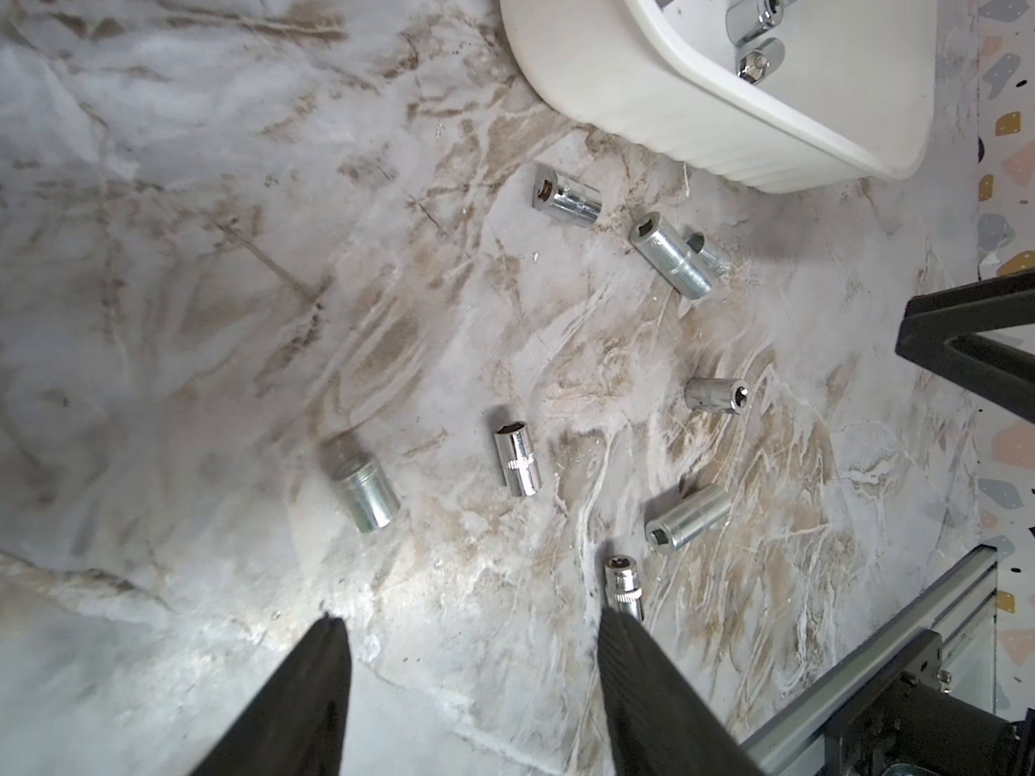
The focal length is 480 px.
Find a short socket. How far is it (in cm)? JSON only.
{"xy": [510, 438], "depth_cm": 18.0}
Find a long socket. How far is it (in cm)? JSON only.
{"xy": [703, 509], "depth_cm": 23.8}
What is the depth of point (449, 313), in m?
0.178
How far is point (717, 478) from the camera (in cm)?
26.8
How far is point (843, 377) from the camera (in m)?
0.345
